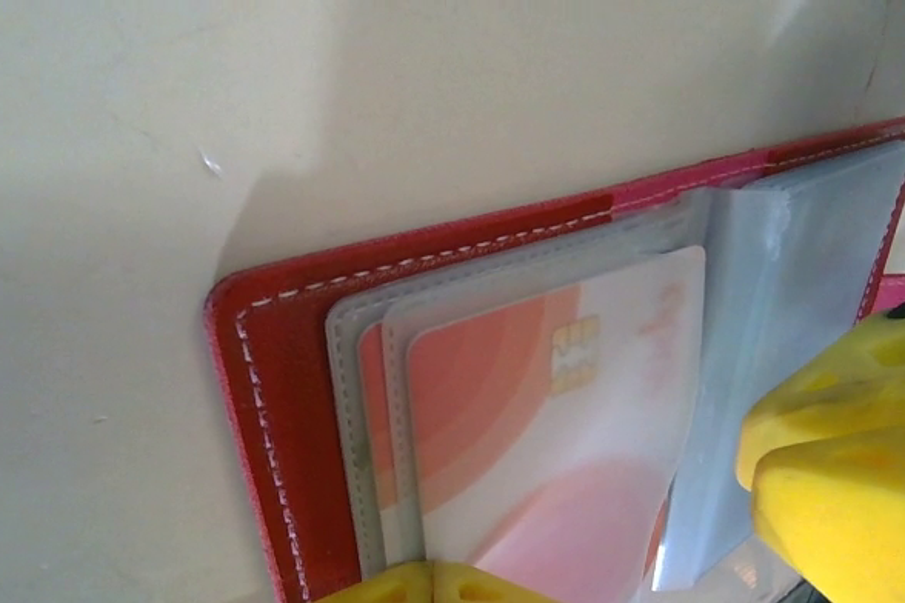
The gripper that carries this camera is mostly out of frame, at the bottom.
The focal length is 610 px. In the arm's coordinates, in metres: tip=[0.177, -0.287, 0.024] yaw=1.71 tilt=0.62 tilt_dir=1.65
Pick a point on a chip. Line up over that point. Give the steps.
Chip: pixel (574, 354)
Going straight down, the gripper lands at: (402, 560)
Error right in the image ≈ 0.027 m
Error up in the image ≈ 0.034 m
Image right, in the arm's axes = (cos(yaw), sin(yaw)) = (cos(1.71), sin(1.71)) = (-0.139, 0.990)
Image up, in the arm's axes = (-sin(yaw), cos(yaw)) = (-0.990, -0.139)
Move = error right × image right + error up × image up = 0.027 × (-0.139, 0.990) + 0.034 × (-0.990, -0.139) = (-0.037, 0.022) m
Goal = tip + move = (0.177, -0.287) + (-0.037, 0.022) = (0.140, -0.265) m
Distance to move = √((-0.037)² + 0.022²) = 0.043 m
Already lined up (within 0.02 m)? 0.043 ≥ 0.02, so no
